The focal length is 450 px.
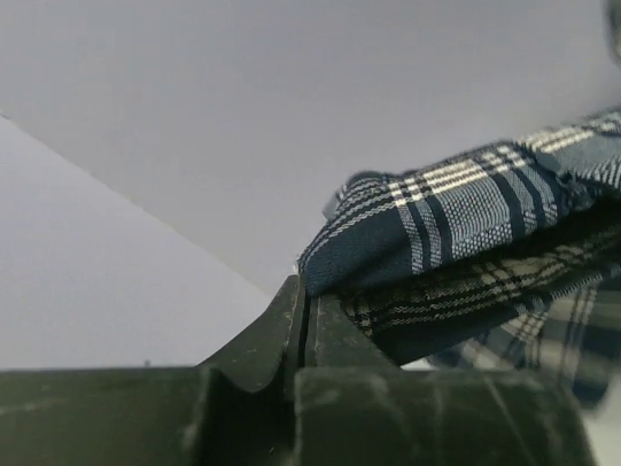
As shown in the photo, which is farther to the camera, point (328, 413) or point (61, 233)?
point (61, 233)

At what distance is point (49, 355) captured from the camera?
0.380 m

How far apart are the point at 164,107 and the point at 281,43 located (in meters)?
0.145

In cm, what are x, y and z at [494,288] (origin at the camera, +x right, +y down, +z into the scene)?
(5.7, 1.7, 13.7)

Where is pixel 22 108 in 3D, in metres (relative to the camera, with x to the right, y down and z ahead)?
(-0.299, -0.129, 0.475)

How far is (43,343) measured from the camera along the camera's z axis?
1.249 feet

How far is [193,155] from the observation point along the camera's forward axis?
0.546 meters

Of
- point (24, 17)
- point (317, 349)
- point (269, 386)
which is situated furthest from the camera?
point (24, 17)

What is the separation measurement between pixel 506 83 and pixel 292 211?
33.6cm

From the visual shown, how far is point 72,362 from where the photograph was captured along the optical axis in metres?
0.395

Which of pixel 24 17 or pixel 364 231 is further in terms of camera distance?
pixel 24 17

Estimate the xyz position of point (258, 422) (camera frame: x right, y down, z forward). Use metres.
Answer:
(-0.006, 0.022, 0.051)

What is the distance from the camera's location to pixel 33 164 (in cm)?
47.5

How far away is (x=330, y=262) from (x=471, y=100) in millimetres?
538

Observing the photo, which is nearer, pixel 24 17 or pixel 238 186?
pixel 24 17

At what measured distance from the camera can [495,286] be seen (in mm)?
138

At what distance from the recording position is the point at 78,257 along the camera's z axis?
461mm

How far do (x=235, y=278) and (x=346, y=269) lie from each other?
590 mm

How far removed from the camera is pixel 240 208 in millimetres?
621

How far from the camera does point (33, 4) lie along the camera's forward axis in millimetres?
415

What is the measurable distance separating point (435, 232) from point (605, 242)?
6.0 cm

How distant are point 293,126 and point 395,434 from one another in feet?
1.770

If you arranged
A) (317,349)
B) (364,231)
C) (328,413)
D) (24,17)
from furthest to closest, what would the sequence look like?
(24,17), (364,231), (317,349), (328,413)
